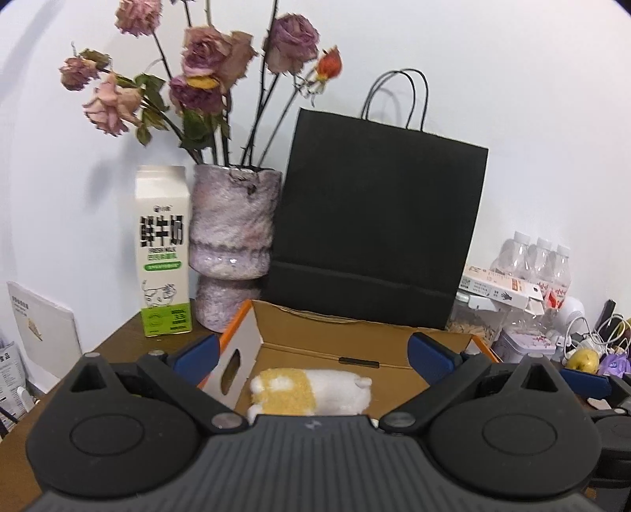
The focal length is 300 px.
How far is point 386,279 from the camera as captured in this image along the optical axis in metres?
0.370

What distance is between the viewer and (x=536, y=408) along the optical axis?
5.1 centimetres

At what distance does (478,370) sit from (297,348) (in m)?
0.336

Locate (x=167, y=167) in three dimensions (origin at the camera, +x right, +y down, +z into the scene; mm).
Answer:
(-193, -125, 340)

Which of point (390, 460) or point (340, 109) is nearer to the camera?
point (390, 460)

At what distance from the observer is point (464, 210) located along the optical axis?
32.8 centimetres

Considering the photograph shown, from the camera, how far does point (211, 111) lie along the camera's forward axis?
10.81 inches

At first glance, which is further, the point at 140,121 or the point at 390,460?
the point at 140,121

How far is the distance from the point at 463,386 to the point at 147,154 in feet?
1.875

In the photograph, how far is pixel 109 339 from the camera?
0.330 m

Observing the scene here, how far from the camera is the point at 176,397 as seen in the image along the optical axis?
0.066 m

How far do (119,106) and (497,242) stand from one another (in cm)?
59.3

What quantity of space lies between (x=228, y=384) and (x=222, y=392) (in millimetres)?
18

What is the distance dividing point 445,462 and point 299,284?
1.116 ft

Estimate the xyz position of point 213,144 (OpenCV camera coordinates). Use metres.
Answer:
(-0.126, -0.148, 0.332)

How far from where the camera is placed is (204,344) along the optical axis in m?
0.119

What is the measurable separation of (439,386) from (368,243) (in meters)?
0.296

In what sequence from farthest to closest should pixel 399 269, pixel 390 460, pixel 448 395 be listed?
1. pixel 399 269
2. pixel 448 395
3. pixel 390 460

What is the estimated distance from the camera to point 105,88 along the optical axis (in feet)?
0.692

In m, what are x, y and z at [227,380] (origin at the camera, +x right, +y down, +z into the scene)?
(-0.087, 0.118, 0.270)

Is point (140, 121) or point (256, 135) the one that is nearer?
point (140, 121)

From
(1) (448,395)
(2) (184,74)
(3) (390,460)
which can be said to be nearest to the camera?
(3) (390,460)

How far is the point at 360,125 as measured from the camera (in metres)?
0.328
